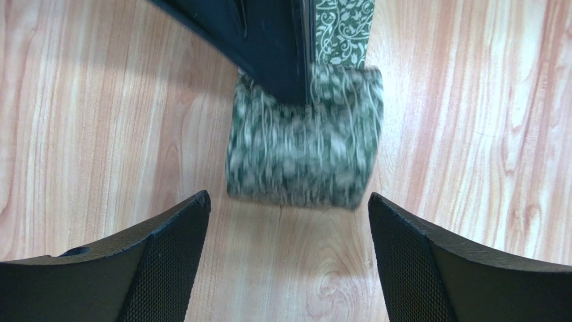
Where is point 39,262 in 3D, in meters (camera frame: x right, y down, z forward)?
(-0.050, 0.020, 0.058)

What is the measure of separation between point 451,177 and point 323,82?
0.314ft

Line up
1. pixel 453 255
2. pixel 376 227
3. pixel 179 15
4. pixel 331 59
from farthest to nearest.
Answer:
pixel 331 59 > pixel 376 227 > pixel 179 15 > pixel 453 255

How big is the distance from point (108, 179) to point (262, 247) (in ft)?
0.31

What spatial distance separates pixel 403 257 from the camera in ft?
0.34

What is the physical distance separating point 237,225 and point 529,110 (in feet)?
0.59

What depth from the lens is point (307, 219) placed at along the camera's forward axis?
16.4 centimetres

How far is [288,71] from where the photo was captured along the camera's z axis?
4.45 inches

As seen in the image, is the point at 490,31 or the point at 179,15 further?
the point at 490,31

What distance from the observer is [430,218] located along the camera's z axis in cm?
16.4

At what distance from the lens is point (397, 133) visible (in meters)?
0.16

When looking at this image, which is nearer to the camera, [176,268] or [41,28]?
[176,268]

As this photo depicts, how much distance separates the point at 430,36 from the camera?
0.16 m

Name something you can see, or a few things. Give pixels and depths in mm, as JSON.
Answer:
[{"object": "thick olive-green patterned roll", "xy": [305, 150], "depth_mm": 124}]

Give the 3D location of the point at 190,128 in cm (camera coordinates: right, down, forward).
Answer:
(-5.5, -2.0, 16.2)

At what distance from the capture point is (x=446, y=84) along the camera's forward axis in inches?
6.40

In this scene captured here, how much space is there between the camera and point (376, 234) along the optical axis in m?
0.14

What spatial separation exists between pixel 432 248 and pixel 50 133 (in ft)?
0.64
